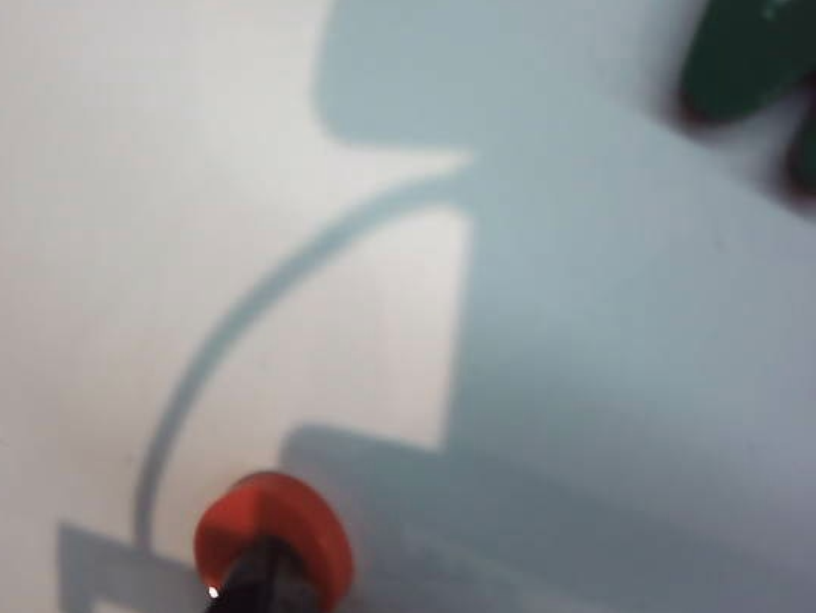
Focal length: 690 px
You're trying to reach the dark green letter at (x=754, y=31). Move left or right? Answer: Right, that's it.
